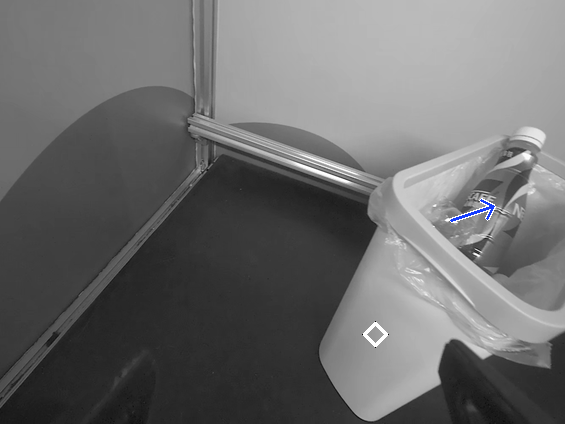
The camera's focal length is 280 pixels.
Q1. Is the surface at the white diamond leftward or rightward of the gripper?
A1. right

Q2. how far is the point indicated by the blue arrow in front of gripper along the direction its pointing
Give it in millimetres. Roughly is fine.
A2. 197

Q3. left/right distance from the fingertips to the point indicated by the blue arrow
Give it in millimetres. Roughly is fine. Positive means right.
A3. 216

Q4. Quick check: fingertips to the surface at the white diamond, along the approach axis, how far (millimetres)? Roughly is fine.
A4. 122

